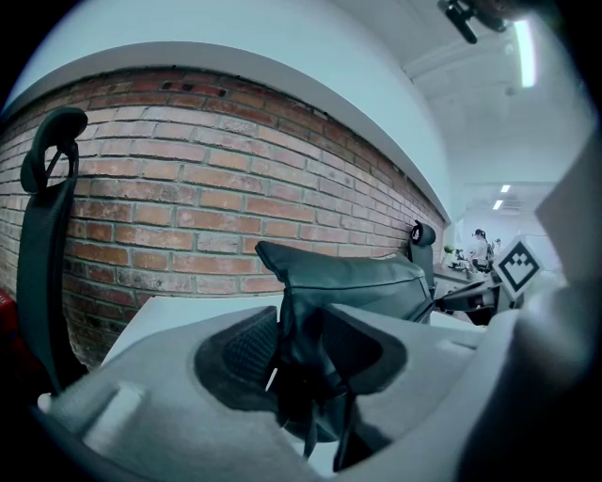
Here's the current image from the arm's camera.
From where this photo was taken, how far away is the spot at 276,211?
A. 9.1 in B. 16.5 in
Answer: B.
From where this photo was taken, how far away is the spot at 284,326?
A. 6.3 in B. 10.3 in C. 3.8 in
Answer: C.
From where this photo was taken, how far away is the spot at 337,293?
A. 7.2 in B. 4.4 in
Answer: B.
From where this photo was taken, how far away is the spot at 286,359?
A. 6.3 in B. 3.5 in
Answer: B.
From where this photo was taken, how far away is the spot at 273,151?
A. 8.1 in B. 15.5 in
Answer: B.
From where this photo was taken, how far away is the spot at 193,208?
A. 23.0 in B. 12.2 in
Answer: B.
